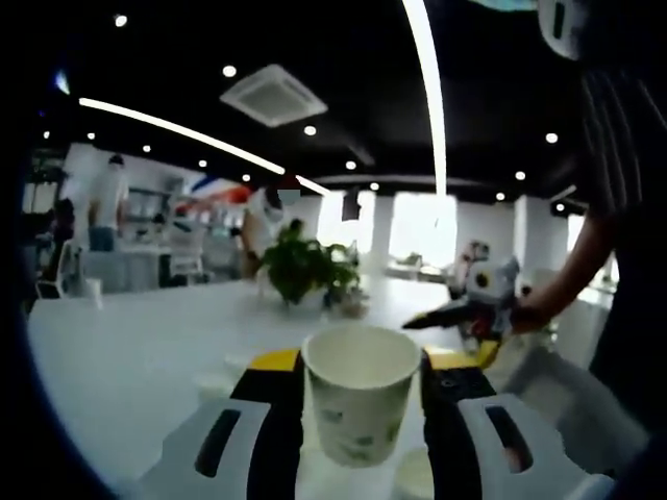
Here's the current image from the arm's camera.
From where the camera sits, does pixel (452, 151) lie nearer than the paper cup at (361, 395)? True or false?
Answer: False.
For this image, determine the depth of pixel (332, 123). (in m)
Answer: That's 3.015 m.
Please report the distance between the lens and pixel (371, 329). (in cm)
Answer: Pixel (371, 329) sits about 12.3 cm away.
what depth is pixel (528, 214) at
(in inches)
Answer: About 143.5 in.
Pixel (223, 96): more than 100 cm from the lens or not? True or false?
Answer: True.
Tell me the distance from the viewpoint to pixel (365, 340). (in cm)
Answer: 12.0 cm from the camera.
